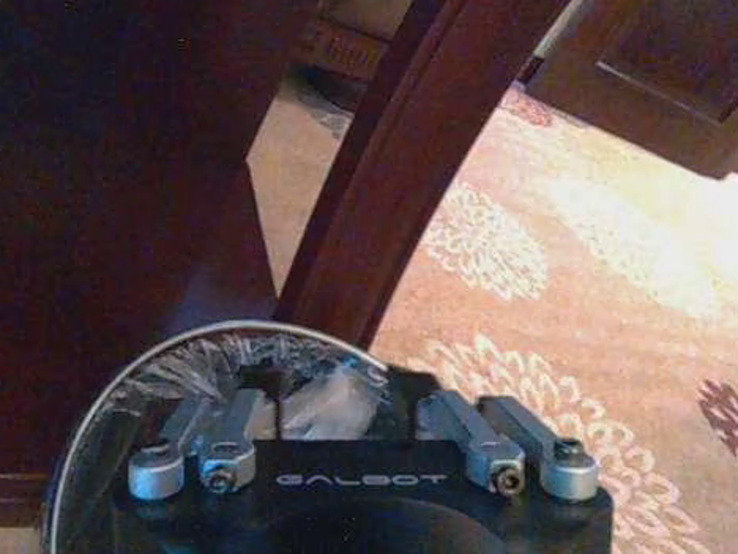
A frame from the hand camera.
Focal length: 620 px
In this picture, how far from the camera is the spot at pixel column 726, row 174, in centimeters?
Answer: 224.6 cm.
What's the depth of the spot at pixel column 76, row 131 in this frame, in centimeters?
Answer: 66.4 cm.
nearer the camera? the spot at pixel column 319, row 149 or the spot at pixel column 226, row 196
Answer: The spot at pixel column 226, row 196.
